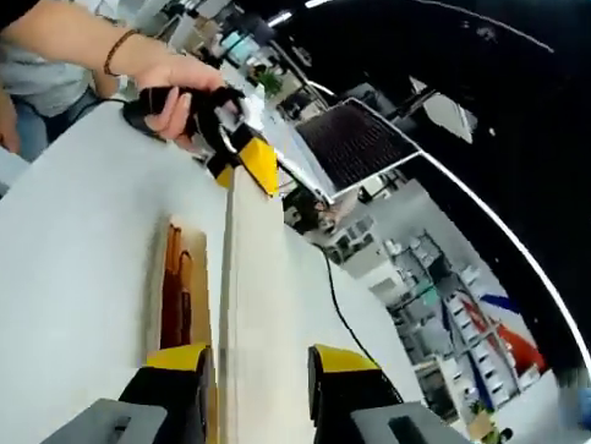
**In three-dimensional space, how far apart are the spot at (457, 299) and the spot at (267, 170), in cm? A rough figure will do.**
530 cm.

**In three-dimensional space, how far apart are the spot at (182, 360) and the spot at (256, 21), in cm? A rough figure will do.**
418 cm.

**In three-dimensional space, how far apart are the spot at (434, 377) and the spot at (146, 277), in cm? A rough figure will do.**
395 cm.

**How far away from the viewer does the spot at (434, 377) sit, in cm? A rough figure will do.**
275 cm.

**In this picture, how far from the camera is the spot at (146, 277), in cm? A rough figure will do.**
19 cm.

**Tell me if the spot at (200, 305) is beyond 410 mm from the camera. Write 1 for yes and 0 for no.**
0

